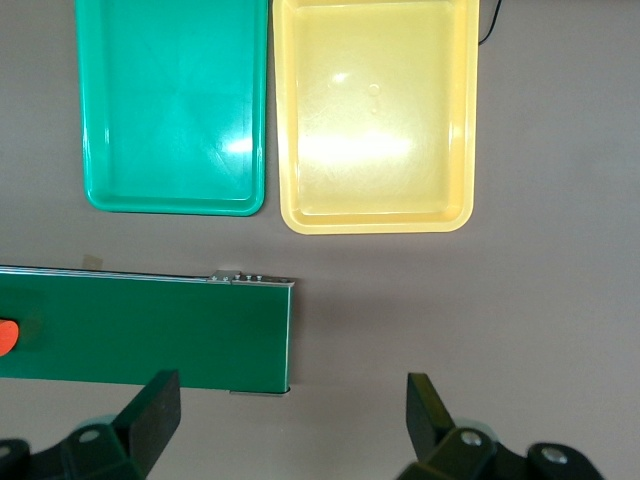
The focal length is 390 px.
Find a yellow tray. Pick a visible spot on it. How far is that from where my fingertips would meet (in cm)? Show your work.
Where the fingertips would meet: pixel (296, 382), depth ≈ 16.4 cm
Yellow tray: pixel (376, 115), depth ≈ 54.1 cm
Ahead = object depth - fingertip depth = 54.1 - 16.4 = 37.7 cm
Right of the fingertips ≈ 8.6 cm
Down from the fingertips ≈ -23.6 cm
Straight-line distance = √(ahead² + right² + down²) = √(37.7² + 8.6² + (-23.6)²) = 45.3 cm
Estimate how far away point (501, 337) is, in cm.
58.0
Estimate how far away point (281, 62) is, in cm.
50.7
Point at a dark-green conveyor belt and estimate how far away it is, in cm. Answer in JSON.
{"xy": [151, 330], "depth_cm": 51.9}
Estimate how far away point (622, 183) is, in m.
0.546
